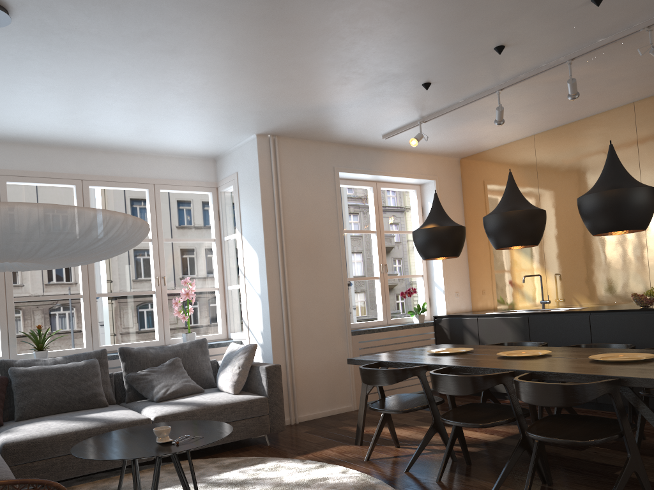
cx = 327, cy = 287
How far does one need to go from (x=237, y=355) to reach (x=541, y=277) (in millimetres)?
3341

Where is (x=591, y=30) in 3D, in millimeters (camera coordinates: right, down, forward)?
(1742, -1689, 3716)

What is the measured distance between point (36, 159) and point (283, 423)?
3277 millimetres

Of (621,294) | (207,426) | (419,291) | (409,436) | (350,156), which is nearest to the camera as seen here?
(207,426)

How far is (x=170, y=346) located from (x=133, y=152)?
201cm

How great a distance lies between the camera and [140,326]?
52920mm

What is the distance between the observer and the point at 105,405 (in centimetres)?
450

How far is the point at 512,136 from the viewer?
6150 mm

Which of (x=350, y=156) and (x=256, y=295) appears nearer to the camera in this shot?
(x=256, y=295)

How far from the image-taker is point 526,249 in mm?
6300

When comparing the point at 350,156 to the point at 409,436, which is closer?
the point at 409,436

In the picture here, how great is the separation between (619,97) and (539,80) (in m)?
1.13

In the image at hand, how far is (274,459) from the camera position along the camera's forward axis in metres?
4.18

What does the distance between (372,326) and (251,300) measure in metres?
1.48

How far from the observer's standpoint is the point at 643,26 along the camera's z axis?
3.64 metres

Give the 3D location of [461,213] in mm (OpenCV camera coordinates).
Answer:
(1661, -915, 6977)

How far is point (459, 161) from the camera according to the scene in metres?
7.02

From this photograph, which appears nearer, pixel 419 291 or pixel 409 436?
pixel 409 436

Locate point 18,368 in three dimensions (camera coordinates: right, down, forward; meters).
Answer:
(-2.37, 0.62, 4.35)

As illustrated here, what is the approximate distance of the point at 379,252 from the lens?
6.49 metres

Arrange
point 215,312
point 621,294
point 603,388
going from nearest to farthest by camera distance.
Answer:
point 603,388 < point 621,294 < point 215,312

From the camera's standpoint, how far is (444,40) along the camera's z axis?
12.1 feet

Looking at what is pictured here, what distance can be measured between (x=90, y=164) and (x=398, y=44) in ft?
10.7
